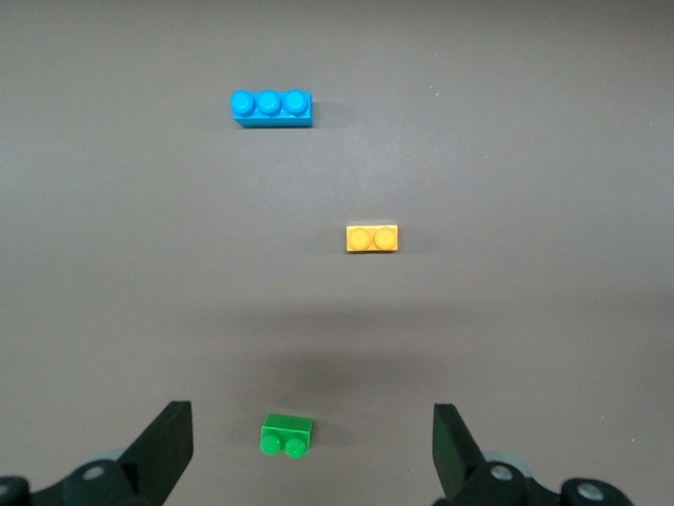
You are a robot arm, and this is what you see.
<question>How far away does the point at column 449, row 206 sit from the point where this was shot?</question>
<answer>I'd say 531 millimeters.</answer>
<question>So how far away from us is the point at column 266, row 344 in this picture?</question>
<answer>It's about 553 millimeters away.</answer>
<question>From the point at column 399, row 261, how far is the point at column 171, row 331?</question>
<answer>About 324 millimeters, straight-line.</answer>
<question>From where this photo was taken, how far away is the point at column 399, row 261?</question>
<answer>Close to 539 millimeters.</answer>
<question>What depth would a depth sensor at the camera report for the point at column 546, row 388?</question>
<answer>550 millimeters from the camera.</answer>
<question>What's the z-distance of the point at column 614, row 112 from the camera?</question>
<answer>Its depth is about 516 millimeters.</answer>
